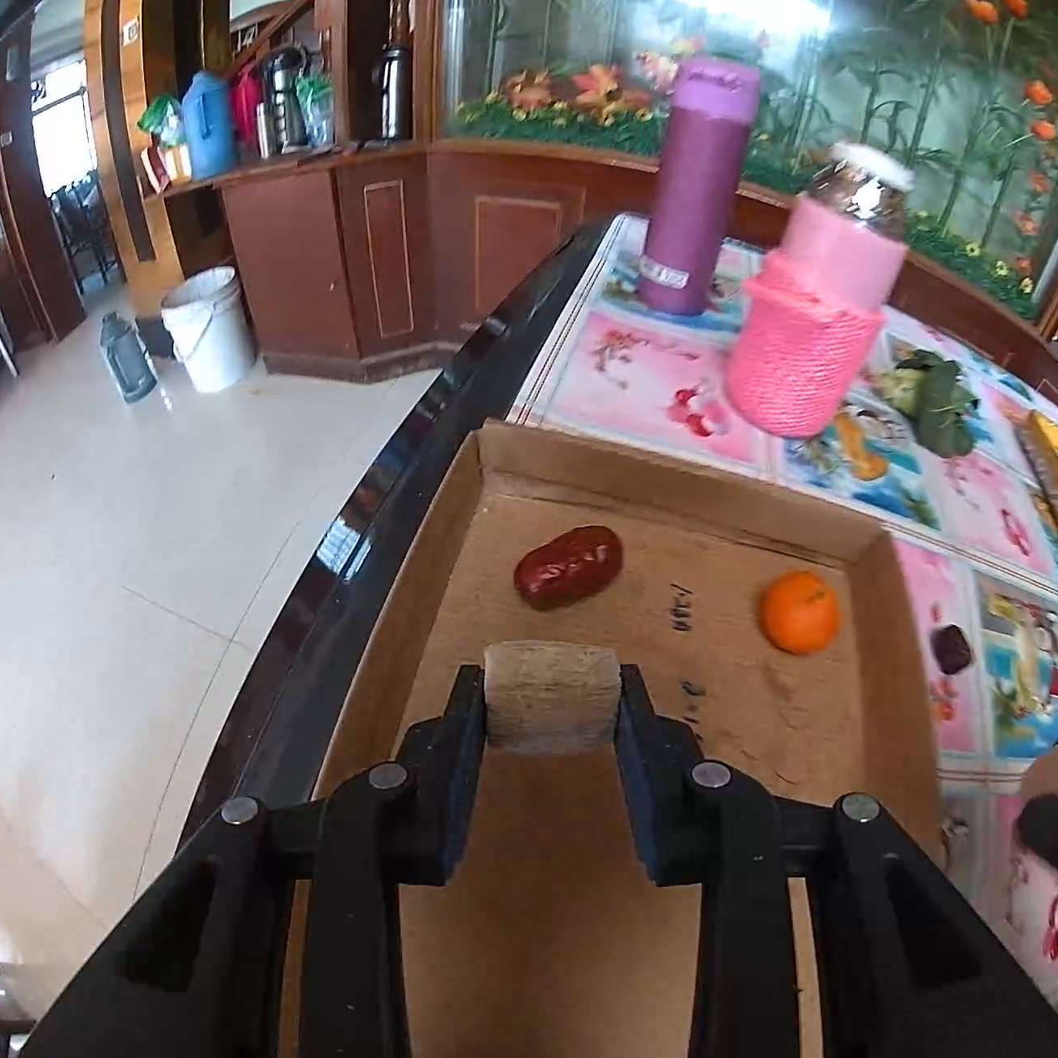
Horizontally in the image, the red date seen at 570,566 is, relative to the dark date seen at 949,648, to the left.
For the pink wrapped jar seen at 813,343 to get to the red date seen at 570,566, it must be dragged across the image to the left.
the depth move for the dark date seen at 949,648 to reach the tan cork-like cylinder seen at 553,705, relative to the camera, is closer
To sit at the horizontal centre of the frame, the orange seen at 801,613 should move left.
With respect to the dark date seen at 949,648, the cardboard tray seen at 715,522 is positioned to the left in the frame.
Distance to the camera of the purple bottle seen at 695,180, compared with the red date seen at 570,566: farther.
Which way the tan cork-like cylinder seen at 553,705 moves to reach the cardboard tray seen at 715,522, left or right in the image: right.
